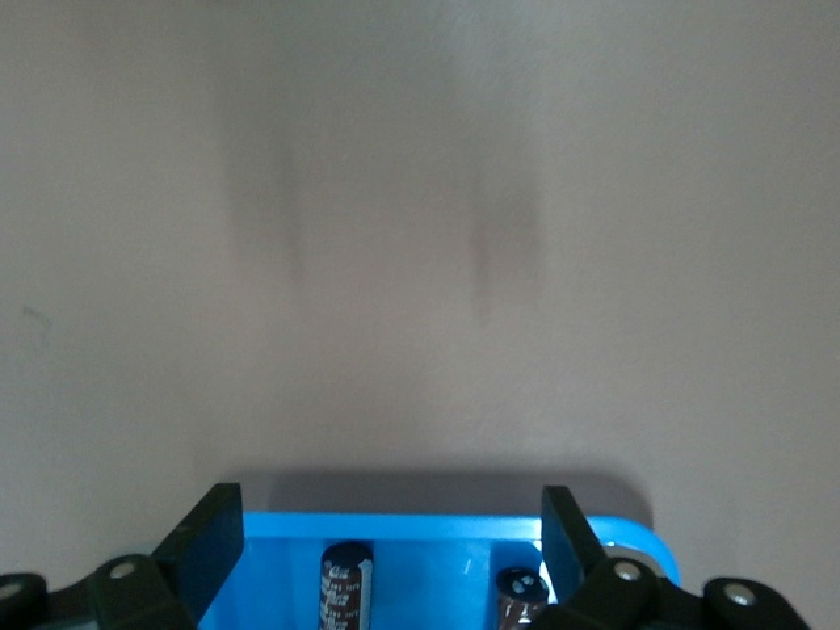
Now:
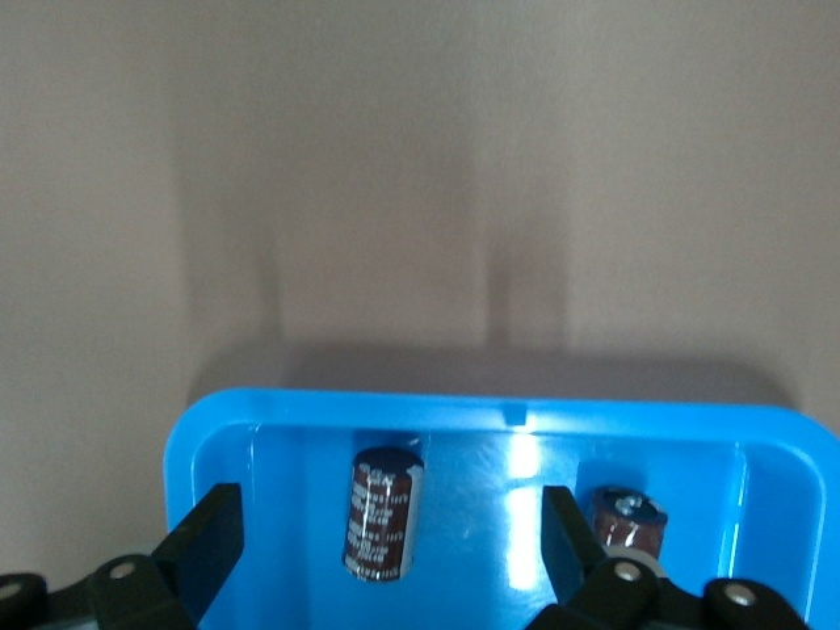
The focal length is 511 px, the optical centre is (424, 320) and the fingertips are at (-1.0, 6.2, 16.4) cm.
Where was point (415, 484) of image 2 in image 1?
[365, 575]
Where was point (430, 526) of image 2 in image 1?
[381, 605]
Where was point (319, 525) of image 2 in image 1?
[299, 610]
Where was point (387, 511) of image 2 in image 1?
[345, 596]
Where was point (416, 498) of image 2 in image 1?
[367, 585]
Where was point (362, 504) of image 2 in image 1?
[327, 591]
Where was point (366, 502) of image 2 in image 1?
[329, 590]
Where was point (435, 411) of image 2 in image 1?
[381, 525]
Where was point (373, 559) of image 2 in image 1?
out of view
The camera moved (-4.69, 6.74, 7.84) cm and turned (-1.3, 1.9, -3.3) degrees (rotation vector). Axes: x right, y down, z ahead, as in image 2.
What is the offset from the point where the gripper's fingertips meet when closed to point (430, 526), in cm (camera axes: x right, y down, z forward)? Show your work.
Same point in image 1: (381, 605)
Lens distortion: small
Without the rotation = (381, 605) rotated by (1.3, -1.9, 3.3) degrees = (349, 588)
Shift in x = 349 - 430 = -81 px
Pixels from centre = 349 - 424 = -75 px
Depth = (focal length * move right - pixels from centre * move ahead) / shift = (511 * (-4.69) - (-75) * 7.84) / (-81) = (-2396.59 - (-588)) / (-81) = -1808.59 / (-81) = 22.3 cm
Right of the camera = (x - centre x) * depth / focal length = (430 - 424) * 22.3 / 511 = 0.3 cm
Down from the camera = (y - centre y) * depth / focal length = (526 - 320) * 22.3 / 511 = 9.0 cm
Offset = (right, down, depth) - fingertips = (0.3, 9.0, 22.3) - (-1.0, 6.2, 16.4) = (1.3, 2.8, 5.9) cm
Is that point where the fingertips would close? no
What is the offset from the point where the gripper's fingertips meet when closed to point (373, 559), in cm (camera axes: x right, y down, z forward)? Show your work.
Same point in image 1: out of view, so can't triangulate
Estimated depth ~ 20.0 cm
Right of the camera = (x - centre x) * depth / focal length = (373 - 424) * 20.0 / 511 = -2.0 cm
Down from the camera = (y - centre y) * depth / focal length = (559 - 320) * 20.0 / 511 = 9.4 cm
Offset = (right, down, depth) - fingertips = (-2.0, 9.4, 20.0) - (-1.0, 6.2, 16.4) = (-1.0, 3.2, 3.6) cm
Is that point where the fingertips would close? no
